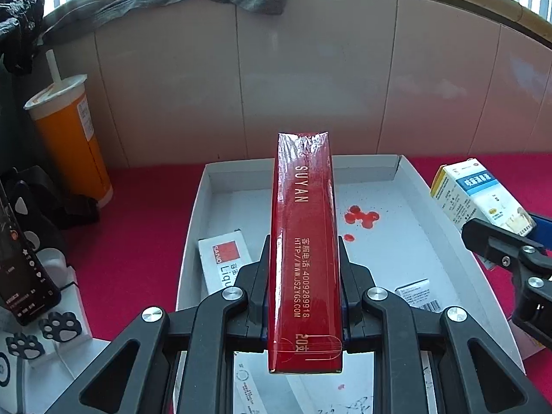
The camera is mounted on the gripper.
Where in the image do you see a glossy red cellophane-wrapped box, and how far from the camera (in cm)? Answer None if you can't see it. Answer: 304,245, 7.9 cm
